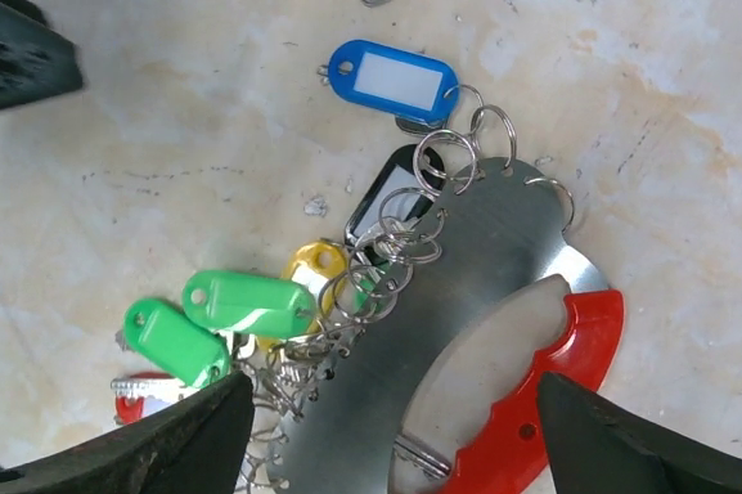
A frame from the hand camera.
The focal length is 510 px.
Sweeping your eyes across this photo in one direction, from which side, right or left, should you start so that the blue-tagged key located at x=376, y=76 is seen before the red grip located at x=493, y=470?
left
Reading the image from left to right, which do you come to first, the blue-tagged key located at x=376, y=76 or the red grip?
the blue-tagged key
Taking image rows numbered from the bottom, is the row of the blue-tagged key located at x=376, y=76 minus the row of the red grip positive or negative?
positive
